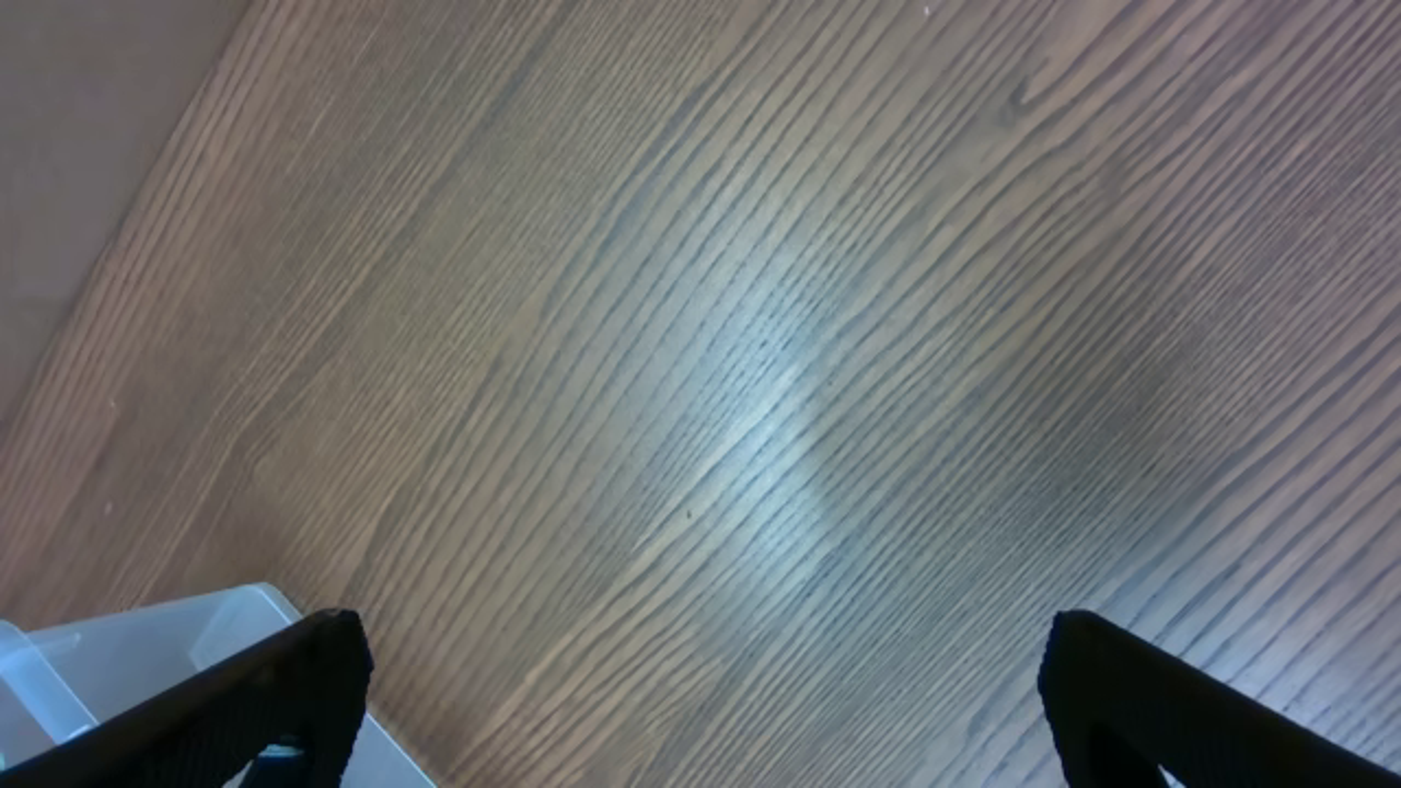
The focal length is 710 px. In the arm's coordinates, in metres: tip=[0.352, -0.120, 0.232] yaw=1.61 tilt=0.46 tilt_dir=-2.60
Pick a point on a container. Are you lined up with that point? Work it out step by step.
Container: pixel (130, 657)
Where the gripper would land: (817, 450)
Gap right in the picture ≈ -0.300 m
Gap up in the picture ≈ -0.093 m
Picture right, in the arm's axes = (cos(yaw), sin(yaw)) = (cos(1.61), sin(1.61)) = (-0.039, 0.999)
Picture up, in the arm's axes = (-sin(yaw), cos(yaw)) = (-0.999, -0.039)
Move = gap right * picture right + gap up * picture up = -0.300 * (-0.039, 0.999) + (-0.093) * (-0.999, -0.039) = (0.105, -0.296) m
Goal = tip + move = (0.352, -0.120) + (0.105, -0.296) = (0.457, -0.416) m
Length of the move = sqrt(0.105^2 + (-0.296)^2) = 0.314 m
Lined up (within 0.02 m)? 0.314 >= 0.02, so no
